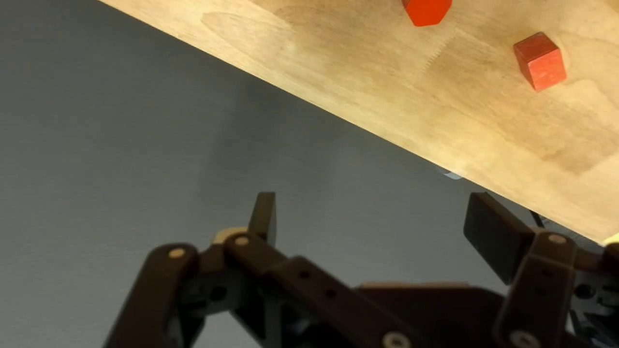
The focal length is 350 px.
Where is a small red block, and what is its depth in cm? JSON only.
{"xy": [536, 50], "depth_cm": 33.0}
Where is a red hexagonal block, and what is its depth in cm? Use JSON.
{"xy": [433, 13], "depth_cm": 31.8}
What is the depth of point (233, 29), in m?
0.359
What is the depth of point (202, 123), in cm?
78.0
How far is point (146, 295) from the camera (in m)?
0.088
